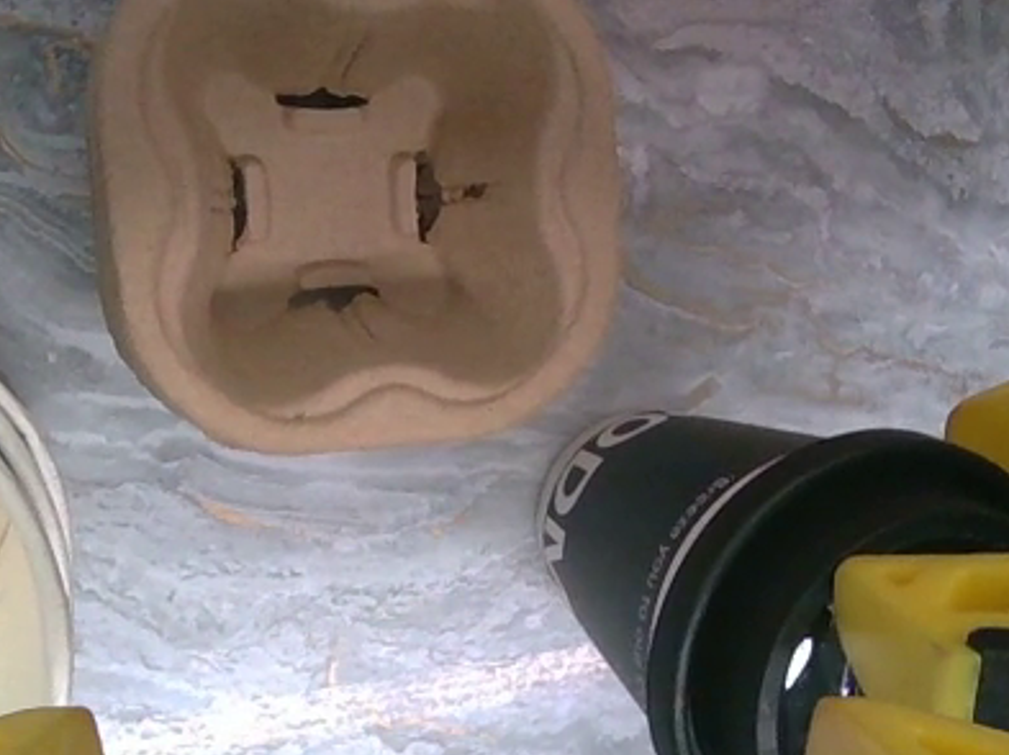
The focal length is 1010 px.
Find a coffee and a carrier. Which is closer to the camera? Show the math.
Coffee: at (668, 535), depth ≈ 20.2 cm
Carrier: at (347, 227), depth ≈ 24.1 cm
Depths: 20.2 < 24.1
Closer: coffee
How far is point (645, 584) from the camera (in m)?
0.203
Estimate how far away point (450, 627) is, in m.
0.284
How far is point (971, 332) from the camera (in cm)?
33.0
